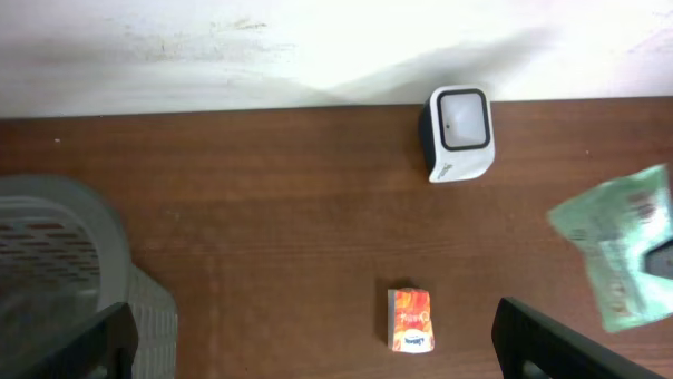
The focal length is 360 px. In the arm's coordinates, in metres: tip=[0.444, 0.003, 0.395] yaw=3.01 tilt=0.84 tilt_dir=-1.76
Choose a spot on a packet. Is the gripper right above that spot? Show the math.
Packet: pixel (617, 248)
Going straight down, the gripper lands at: (296, 332)
Offset right in the image ≈ 0.233 m
Offset up in the image ≈ 0.057 m
Image right, in the arm's axes = (cos(yaw), sin(yaw)) = (cos(3.01), sin(3.01)) = (-0.991, 0.131)
Image up, in the arm's axes = (-sin(yaw), cos(yaw)) = (-0.131, -0.991)
Move = offset right · image right + offset up · image up = 0.233 · (-0.991, 0.131) + 0.057 · (-0.131, -0.991) = (-0.238, -0.026) m
Target = tip + move = (0.444, 0.003) + (-0.238, -0.026) = (0.206, -0.023) m
Length of the move = √((-0.238)² + (-0.026)²) = 0.239 m
Lined up (within 0.02 m)? 0.239 ≥ 0.02, so no
